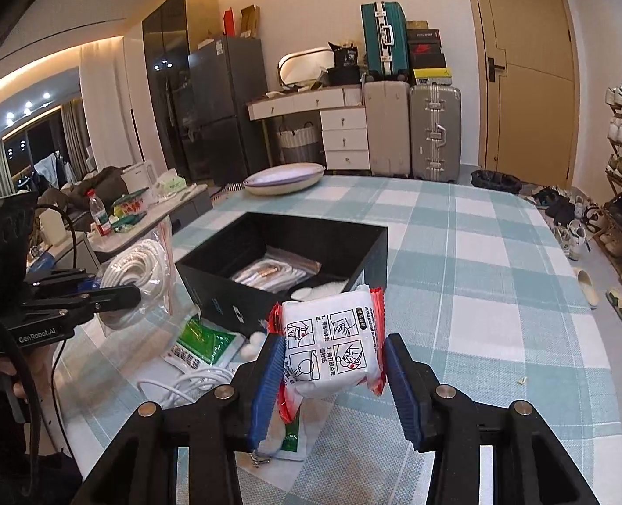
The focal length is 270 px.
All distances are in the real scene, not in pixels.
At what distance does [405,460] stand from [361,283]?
135 mm

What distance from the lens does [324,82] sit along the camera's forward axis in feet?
5.654

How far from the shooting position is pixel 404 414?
0.236 ft

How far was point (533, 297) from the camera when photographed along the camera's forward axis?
22.2 cm

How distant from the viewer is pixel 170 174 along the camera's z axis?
1196 millimetres

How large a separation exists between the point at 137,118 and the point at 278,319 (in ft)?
12.306

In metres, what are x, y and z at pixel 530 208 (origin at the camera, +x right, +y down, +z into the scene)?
(0.436, -0.102, 0.407)

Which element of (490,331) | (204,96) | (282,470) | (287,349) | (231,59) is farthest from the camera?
(204,96)

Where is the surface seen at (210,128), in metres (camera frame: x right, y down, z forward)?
(-0.970, -1.184, 2.240)

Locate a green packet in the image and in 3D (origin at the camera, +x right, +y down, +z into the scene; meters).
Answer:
[203, 344], at (-0.104, 0.085, 0.231)

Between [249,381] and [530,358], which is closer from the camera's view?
[249,381]

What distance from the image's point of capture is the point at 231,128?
214.3 cm

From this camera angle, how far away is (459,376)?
174 millimetres

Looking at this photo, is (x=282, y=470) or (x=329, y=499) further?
(x=282, y=470)

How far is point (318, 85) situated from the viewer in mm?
1738

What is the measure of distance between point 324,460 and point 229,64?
2532 millimetres

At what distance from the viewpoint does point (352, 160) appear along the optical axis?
6.340 ft

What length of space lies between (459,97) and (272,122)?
5.230ft

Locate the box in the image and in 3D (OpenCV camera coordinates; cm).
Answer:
[374,252], at (5.2, 0.0, 21.5)
